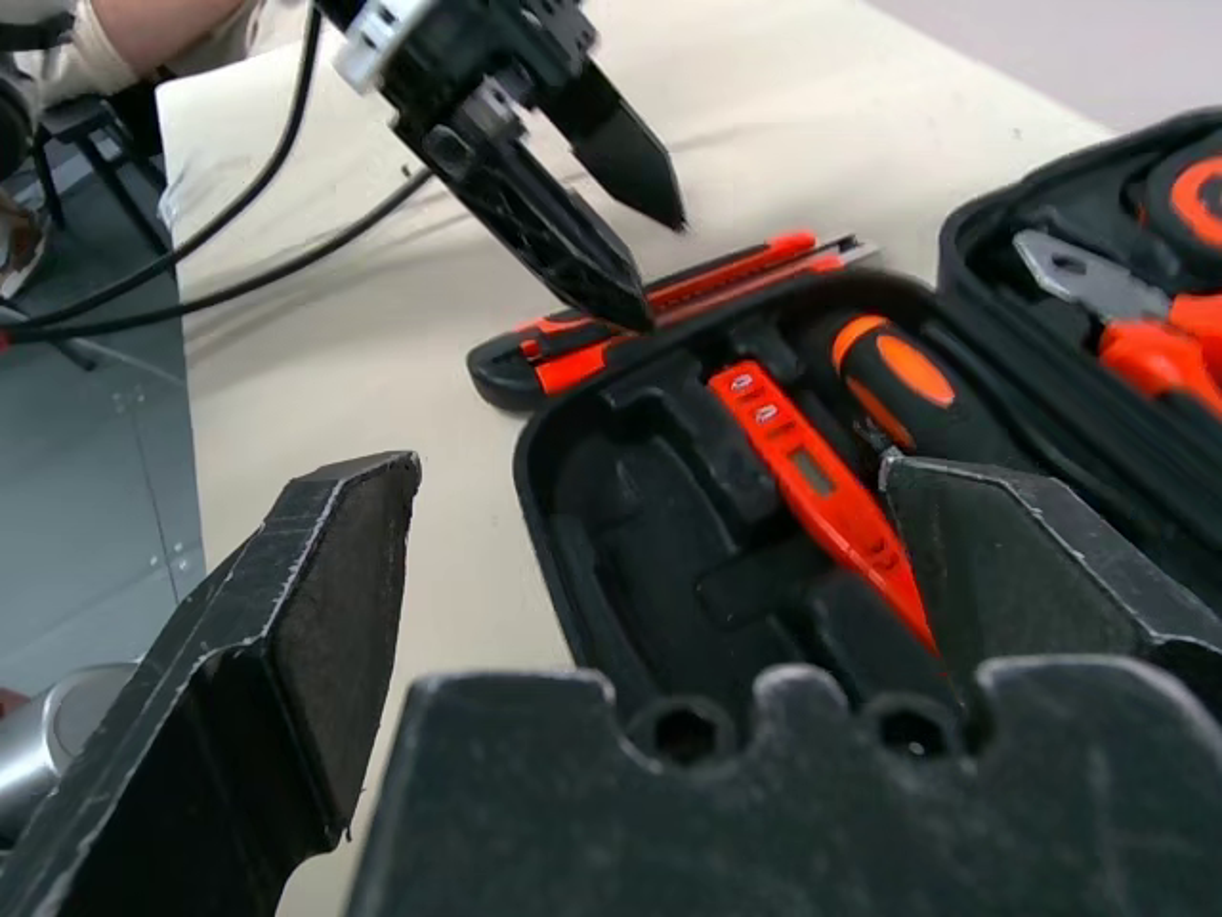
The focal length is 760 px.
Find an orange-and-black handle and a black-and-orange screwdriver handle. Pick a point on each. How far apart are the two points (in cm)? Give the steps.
Orange-and-black handle: at (825, 495), depth ≈ 20.0 cm
Black-and-orange screwdriver handle: at (923, 405), depth ≈ 20.8 cm
Gap in the image plane ≈ 3.8 cm
Depth gap = 20.8 - 20.0 = 0.8 cm
Distance = sqrt(gap in the image plane^2 + depth gap^2) = sqrt(3.8^2 + 0.8^2) = 3.9 cm
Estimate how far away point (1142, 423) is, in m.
0.187
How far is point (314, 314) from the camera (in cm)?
31.8
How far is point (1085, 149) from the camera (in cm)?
25.9
